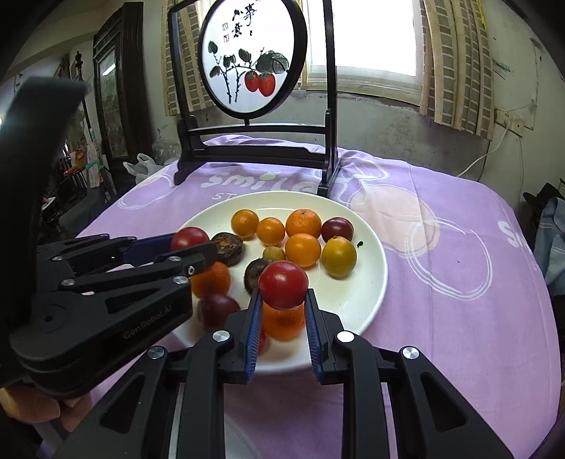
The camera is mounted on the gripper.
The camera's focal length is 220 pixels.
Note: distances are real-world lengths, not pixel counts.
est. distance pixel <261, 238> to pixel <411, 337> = 0.203 m
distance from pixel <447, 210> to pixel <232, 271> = 0.355 m
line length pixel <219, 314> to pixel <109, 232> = 0.337 m
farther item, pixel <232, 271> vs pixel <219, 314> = pixel <232, 271>
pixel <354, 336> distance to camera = 0.077 m
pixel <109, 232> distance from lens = 0.325 m
